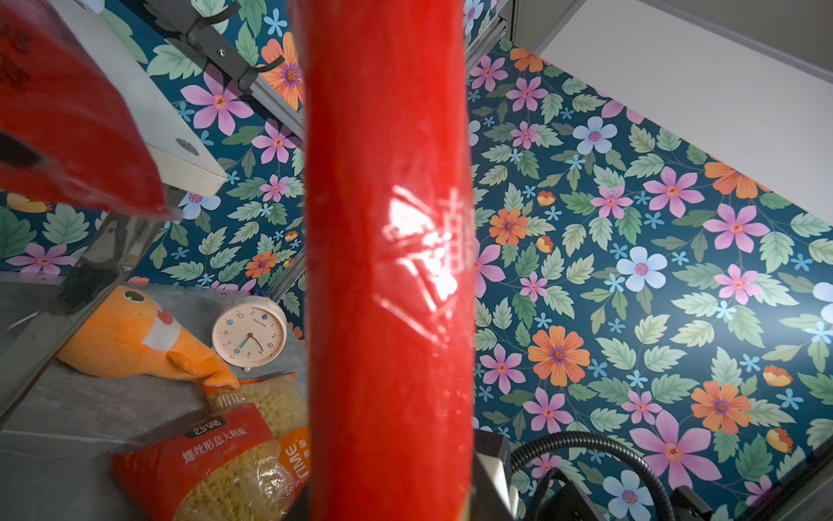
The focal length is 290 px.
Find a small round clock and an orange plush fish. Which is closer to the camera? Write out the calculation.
Small round clock: at (250, 328), depth ≈ 53.6 cm
Orange plush fish: at (131, 339), depth ≈ 34.5 cm
Comparison: 34.5 < 53.6
Closer to the camera: orange plush fish
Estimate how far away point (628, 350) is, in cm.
59.5
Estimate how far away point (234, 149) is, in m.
0.515
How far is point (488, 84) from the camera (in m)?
0.764
